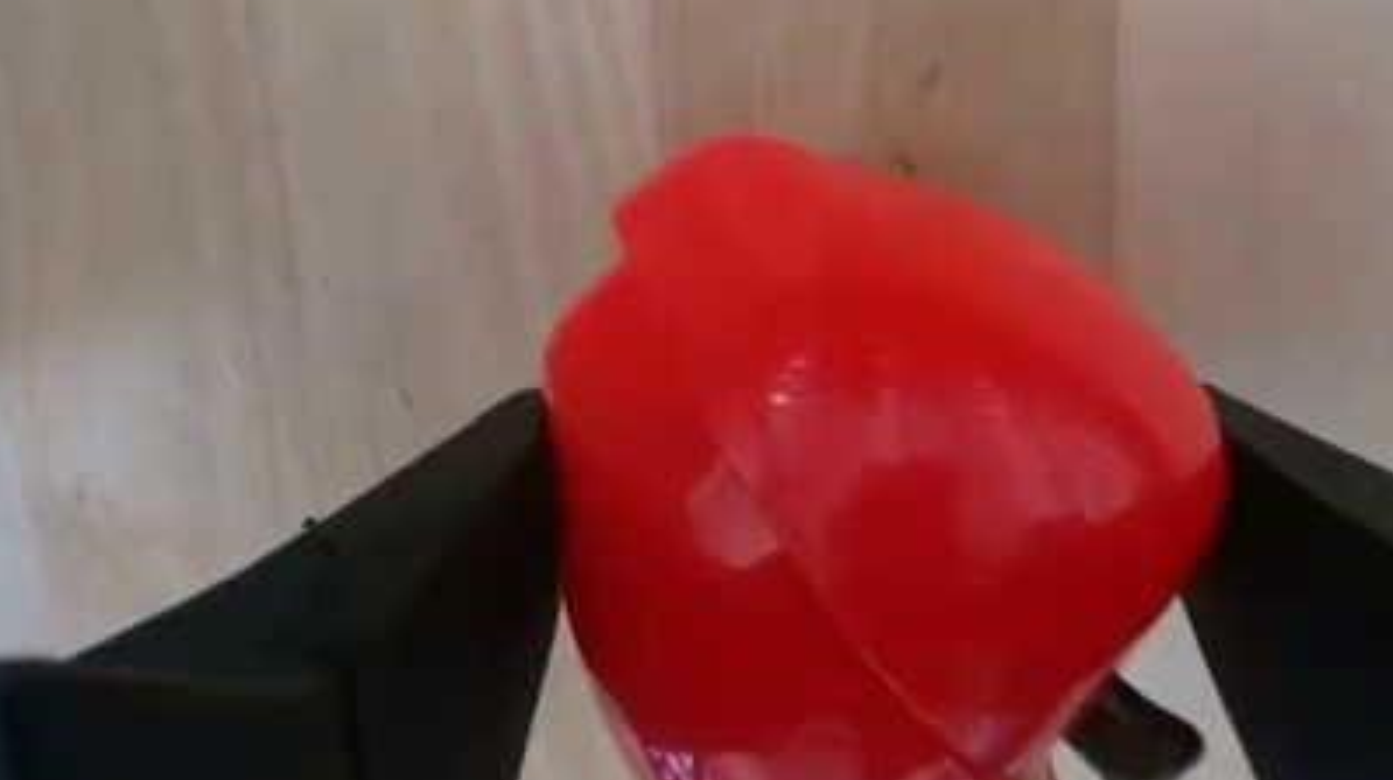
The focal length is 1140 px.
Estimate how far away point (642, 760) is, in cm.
8.4
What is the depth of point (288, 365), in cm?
13.7
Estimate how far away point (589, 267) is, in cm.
12.7
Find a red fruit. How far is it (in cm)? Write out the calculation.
Location: (873, 494)
Endpoints: (548, 361), (1108, 679)
Apparent size = sqrt((1108 - 548)^2 + (679 - 361)^2) = 644 px
Real size ≈ 4.6 cm
Depth = focal length * real size / apparent size = 1140 * 4.6 / 644 = 8.1 cm
